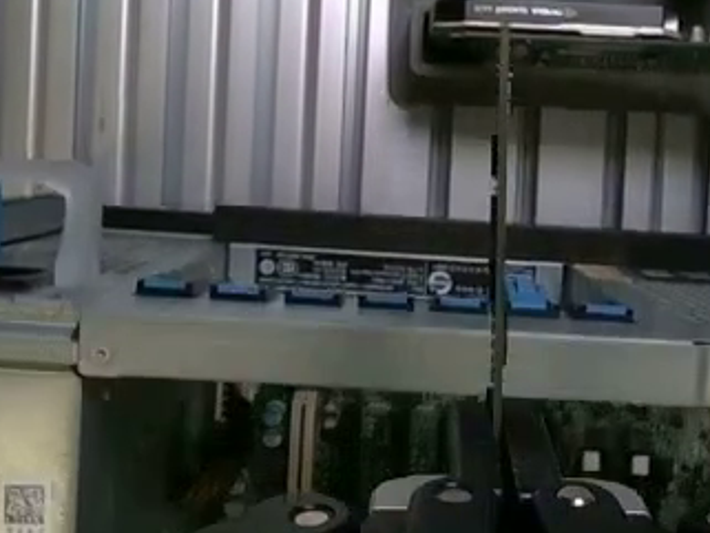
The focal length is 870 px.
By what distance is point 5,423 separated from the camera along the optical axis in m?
0.234

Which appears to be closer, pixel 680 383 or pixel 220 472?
pixel 680 383

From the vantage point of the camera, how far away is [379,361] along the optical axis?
0.733ft

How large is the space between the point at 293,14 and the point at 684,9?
172mm

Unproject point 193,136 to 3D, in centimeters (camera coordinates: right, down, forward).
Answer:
(-7.1, -5.8, 38.6)

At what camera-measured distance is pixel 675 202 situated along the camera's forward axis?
381mm

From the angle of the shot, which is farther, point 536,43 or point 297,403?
point 297,403

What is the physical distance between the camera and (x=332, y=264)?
1.232 feet

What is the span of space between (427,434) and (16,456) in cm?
18.9

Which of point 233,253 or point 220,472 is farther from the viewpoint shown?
point 233,253

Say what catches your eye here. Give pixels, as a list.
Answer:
- ram (498, 239)

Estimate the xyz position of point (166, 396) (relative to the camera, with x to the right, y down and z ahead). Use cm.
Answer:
(-6.6, 4.6, 32.2)

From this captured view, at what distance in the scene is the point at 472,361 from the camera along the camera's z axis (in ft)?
0.729

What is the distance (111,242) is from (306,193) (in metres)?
0.085

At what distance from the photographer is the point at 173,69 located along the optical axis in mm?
383

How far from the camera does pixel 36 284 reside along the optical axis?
24.6cm

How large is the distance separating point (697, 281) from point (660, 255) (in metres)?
0.031

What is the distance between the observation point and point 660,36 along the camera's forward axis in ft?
0.968
